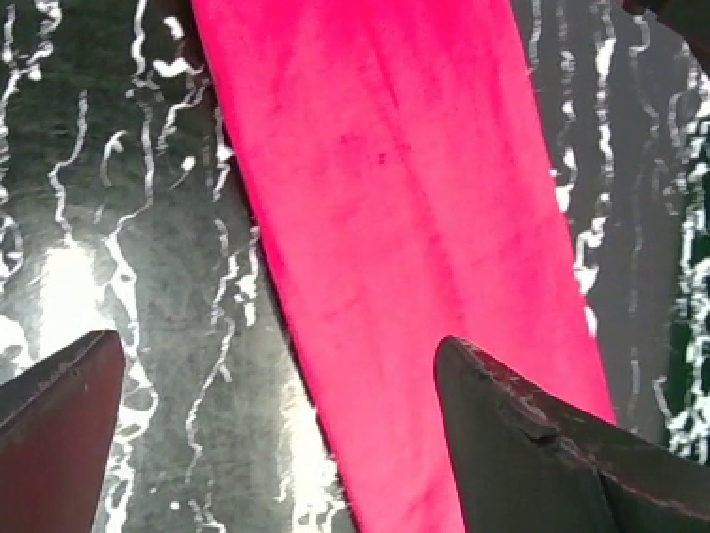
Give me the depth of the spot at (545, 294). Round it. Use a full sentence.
In this image, the depth of the spot at (545, 294) is roughly 51 cm.

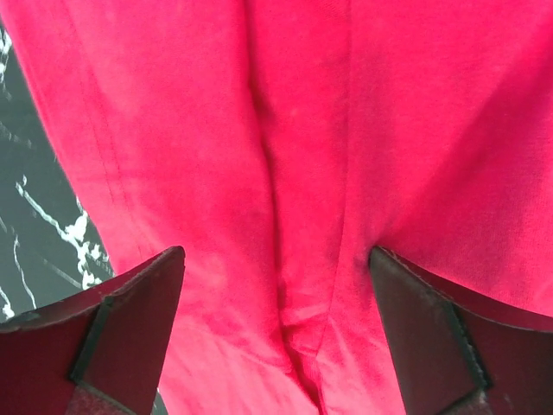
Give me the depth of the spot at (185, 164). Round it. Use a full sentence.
In this image, the depth of the spot at (185, 164) is roughly 15 cm.

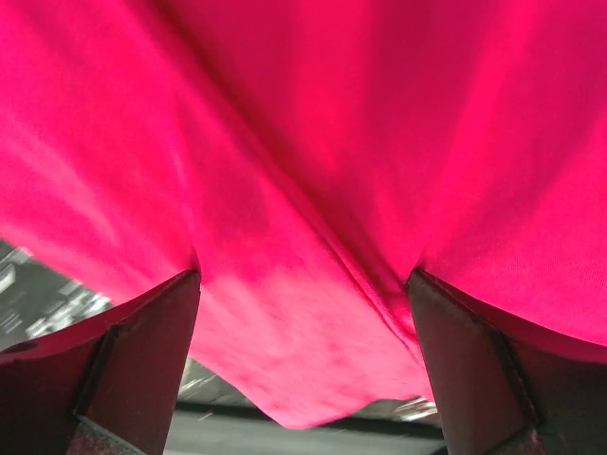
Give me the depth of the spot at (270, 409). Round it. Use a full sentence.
In this image, the depth of the spot at (270, 409) is roughly 24 cm.

